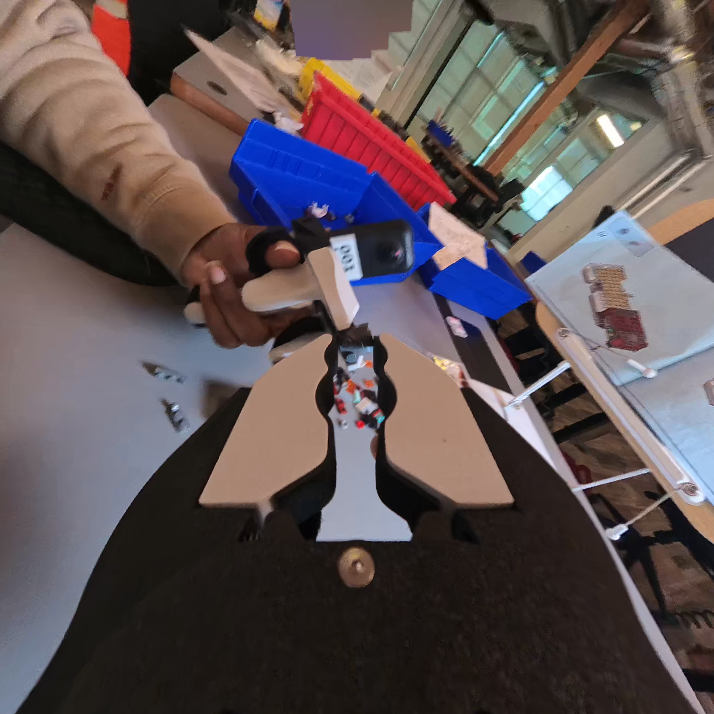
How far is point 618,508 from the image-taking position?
2.278 metres

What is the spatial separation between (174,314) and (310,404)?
23.7cm

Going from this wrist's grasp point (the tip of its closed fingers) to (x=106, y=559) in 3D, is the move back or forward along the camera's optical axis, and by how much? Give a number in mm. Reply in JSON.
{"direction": "back", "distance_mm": 90}

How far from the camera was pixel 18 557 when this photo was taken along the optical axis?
14.2cm

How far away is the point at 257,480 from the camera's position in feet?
0.221

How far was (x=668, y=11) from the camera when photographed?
2.712 m

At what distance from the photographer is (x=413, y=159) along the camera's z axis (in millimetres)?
942

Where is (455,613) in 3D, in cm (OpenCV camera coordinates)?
(1.5, 3.8, 4.4)

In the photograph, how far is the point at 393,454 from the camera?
2.89 inches

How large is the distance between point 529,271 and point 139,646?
8.804 ft

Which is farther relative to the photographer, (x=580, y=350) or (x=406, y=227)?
(x=580, y=350)

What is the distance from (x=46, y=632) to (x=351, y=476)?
19.2cm

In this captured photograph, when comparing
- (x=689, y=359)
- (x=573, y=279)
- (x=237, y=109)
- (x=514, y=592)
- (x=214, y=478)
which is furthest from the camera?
(x=237, y=109)

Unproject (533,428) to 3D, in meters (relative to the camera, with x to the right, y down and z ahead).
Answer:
(0.312, 0.126, 0.529)

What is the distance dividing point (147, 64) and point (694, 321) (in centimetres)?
123.7

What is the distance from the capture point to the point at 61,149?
226mm

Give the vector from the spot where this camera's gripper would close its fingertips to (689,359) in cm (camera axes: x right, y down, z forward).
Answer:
(34.6, 1.0, 16.7)

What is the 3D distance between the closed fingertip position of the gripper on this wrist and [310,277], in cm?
4.9

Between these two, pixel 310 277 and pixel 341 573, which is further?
pixel 310 277

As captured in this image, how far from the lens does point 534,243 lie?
4.636m

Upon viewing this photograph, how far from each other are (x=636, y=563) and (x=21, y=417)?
2.794 meters

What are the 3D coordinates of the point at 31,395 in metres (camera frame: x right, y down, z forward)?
(-0.195, 0.023, 0.179)

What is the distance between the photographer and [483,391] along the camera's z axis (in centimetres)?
50.8

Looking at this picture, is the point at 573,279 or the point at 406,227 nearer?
the point at 406,227

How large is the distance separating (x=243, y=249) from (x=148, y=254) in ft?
0.380

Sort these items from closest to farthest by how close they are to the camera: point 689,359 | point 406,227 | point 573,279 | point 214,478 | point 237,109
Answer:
1. point 214,478
2. point 406,227
3. point 689,359
4. point 573,279
5. point 237,109

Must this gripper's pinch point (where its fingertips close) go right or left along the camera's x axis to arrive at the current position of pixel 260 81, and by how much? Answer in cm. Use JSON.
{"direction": "left", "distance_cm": 25.3}
